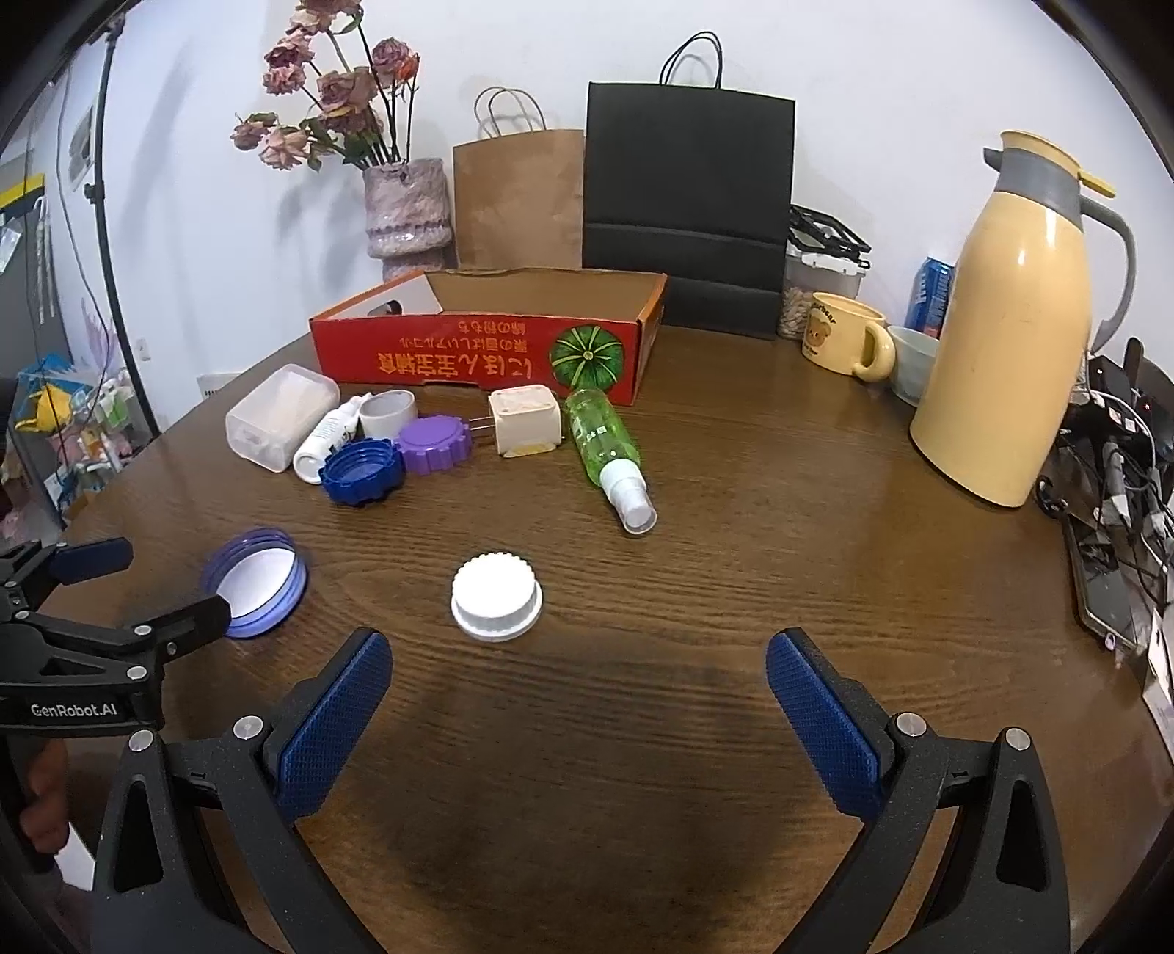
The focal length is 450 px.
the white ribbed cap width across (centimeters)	4
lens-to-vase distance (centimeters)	50
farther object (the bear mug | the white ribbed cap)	bear mug
